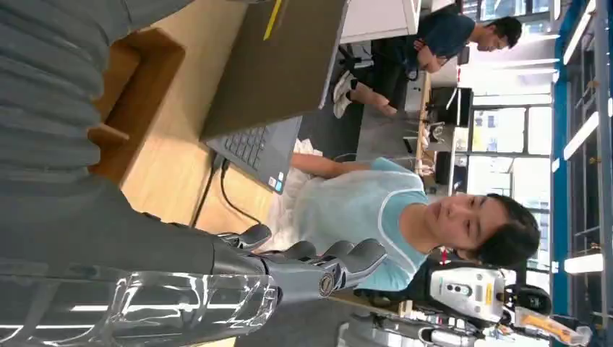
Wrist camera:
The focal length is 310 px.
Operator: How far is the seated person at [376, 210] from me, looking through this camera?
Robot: 827 millimeters
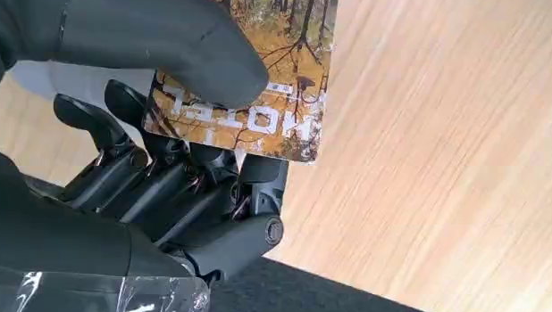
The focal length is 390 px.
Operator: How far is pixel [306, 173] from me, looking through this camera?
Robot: 243 millimeters
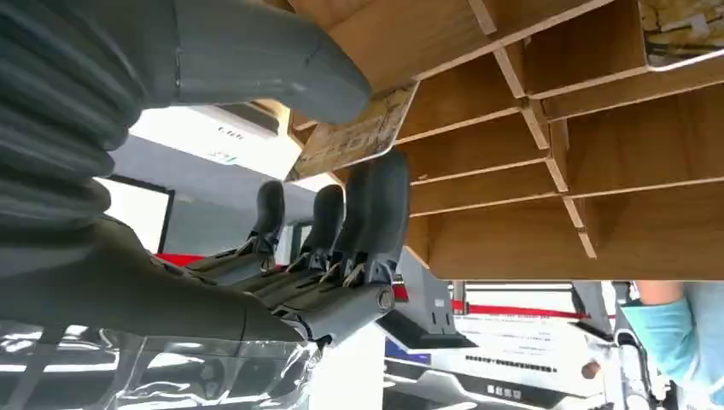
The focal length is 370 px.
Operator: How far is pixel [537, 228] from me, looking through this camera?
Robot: 204 millimeters
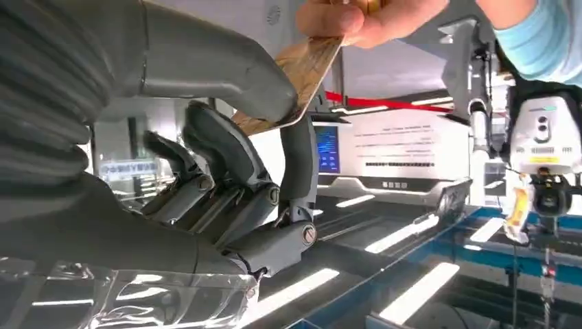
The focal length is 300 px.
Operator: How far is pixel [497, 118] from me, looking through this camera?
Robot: 1554 millimeters
